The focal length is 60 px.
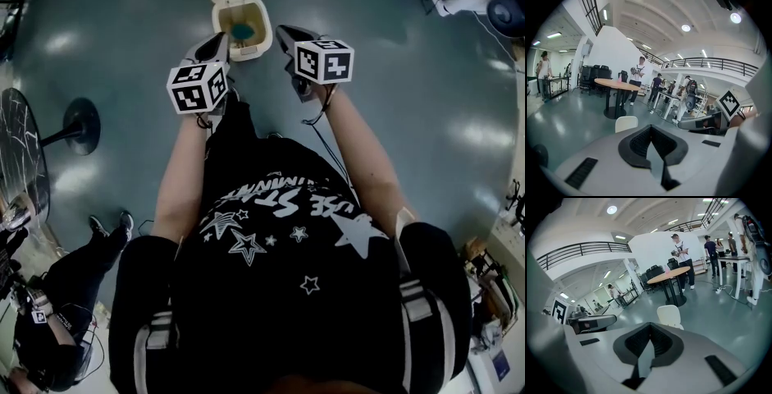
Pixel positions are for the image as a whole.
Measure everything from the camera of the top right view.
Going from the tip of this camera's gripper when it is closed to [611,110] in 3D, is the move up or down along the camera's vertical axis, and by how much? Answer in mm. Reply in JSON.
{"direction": "down", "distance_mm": 254}

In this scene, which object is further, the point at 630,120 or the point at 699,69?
the point at 699,69

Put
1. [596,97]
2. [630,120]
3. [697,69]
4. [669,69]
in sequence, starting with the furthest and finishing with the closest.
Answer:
[669,69], [697,69], [596,97], [630,120]

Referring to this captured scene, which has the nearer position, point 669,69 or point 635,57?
point 635,57

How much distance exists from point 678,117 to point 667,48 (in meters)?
6.56

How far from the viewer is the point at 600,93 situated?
1879 millimetres

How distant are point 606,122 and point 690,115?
136.10 inches

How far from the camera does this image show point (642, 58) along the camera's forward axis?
1.59 metres

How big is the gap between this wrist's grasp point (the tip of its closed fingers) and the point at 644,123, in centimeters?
130.0

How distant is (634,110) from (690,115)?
2.93 metres

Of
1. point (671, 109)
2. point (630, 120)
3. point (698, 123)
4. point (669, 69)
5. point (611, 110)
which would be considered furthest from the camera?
point (669, 69)

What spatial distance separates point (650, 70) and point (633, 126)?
3.58 metres

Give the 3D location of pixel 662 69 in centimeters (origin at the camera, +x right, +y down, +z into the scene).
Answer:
(109.3, -257.2, 491.5)

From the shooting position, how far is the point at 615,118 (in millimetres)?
1077

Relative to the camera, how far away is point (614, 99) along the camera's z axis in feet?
6.10

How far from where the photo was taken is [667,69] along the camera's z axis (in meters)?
4.39

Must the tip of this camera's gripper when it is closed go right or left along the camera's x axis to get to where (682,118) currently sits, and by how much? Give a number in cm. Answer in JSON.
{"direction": "right", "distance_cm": 132.8}

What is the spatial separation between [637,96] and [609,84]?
2371 mm

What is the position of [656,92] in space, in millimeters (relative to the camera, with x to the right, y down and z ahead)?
(303, -252, 2773)

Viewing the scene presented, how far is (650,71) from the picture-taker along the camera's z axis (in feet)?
11.35

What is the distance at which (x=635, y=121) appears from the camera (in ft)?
1.47

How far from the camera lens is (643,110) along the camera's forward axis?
1854 millimetres

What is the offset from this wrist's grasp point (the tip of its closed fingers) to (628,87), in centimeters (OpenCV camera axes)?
(-36.3, -22.7, 79.7)

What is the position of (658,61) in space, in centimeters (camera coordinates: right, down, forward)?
(80.9, -343.2, 492.8)

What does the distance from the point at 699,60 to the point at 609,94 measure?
4995 mm

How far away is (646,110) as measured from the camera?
1952mm

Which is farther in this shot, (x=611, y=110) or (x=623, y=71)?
(x=623, y=71)
